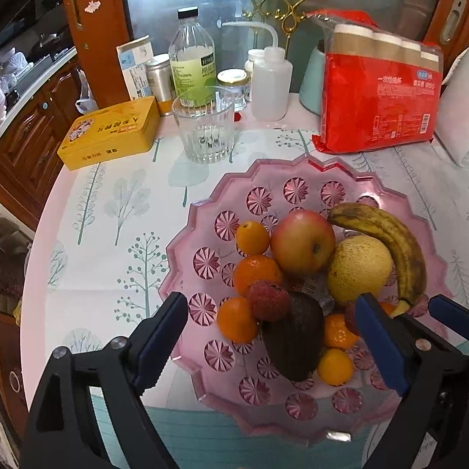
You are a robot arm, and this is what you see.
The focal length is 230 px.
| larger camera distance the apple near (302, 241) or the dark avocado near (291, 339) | apple |
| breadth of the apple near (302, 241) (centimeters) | 6.1 |
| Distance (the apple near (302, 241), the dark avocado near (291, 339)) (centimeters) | 8.4 |
